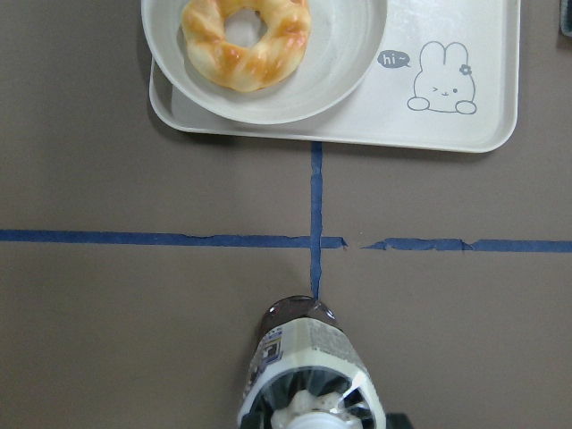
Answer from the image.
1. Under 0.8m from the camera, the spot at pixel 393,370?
Yep
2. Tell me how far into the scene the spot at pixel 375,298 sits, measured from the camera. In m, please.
0.353m
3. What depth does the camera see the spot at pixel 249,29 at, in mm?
351mm
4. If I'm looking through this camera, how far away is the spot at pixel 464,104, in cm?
36.3cm
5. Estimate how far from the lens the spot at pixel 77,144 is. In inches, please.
14.0in
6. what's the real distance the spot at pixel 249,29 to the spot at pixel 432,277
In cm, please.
26.4cm
